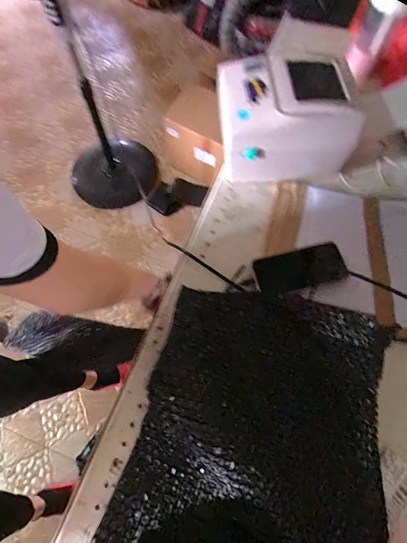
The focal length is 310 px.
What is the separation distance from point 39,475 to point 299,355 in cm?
112.8

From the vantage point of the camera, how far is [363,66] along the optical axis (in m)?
0.669

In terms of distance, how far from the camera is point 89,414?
3.724 ft

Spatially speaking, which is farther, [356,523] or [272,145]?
[272,145]

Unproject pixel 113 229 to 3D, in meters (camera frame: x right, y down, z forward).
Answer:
(-0.437, -0.207, 1.496)

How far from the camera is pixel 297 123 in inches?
18.41

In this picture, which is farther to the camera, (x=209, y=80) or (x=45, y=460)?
(x=209, y=80)

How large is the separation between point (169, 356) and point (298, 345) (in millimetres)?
182

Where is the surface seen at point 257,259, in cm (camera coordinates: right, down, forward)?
(8.9, -2.0, 51.1)

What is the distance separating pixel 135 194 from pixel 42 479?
4.009 feet

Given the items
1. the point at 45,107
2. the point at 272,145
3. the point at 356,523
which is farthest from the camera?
the point at 45,107

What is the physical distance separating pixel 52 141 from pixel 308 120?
1631 mm

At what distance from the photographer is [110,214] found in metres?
1.480

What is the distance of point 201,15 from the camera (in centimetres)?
183.0

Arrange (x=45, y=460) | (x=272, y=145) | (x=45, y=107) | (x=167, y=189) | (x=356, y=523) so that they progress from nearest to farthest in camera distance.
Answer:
(x=356, y=523), (x=272, y=145), (x=45, y=460), (x=167, y=189), (x=45, y=107)

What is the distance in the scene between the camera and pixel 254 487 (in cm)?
35.2

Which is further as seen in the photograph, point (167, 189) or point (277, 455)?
point (167, 189)

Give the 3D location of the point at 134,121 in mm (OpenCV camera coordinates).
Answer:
(-401, -870, 1784)

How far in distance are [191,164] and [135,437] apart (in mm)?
1328

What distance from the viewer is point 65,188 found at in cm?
158.8

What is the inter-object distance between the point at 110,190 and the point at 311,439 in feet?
4.748

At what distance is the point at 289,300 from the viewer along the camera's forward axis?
45.5 cm

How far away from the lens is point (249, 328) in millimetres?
453
